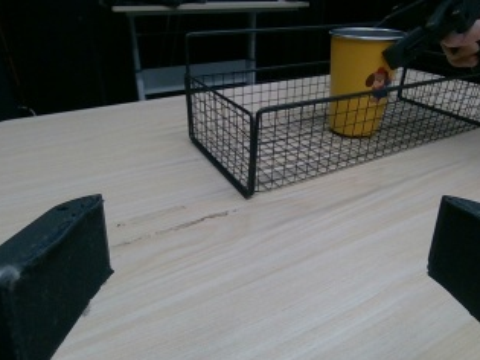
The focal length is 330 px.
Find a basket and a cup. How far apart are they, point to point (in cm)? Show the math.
Basket: pixel (264, 162), depth ≈ 35.0 cm
Cup: pixel (361, 72), depth ≈ 36.6 cm
Difference in the image plane ≈ 14.9 cm
Depth difference = 36.6 − 35.0 = 1.6 cm
Total distance = √(difference in the image plane² + depth difference²) = √(14.9² + 1.6²) = 15.0 cm
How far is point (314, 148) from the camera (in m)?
0.380
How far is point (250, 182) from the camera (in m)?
0.286
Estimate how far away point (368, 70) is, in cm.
36.3
